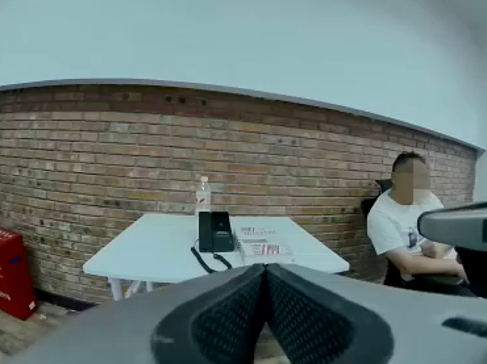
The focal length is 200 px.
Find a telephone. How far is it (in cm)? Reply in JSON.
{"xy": [215, 233], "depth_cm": 68.7}
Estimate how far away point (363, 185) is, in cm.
131.6
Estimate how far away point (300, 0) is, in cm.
102.8
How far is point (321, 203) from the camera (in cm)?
124.0
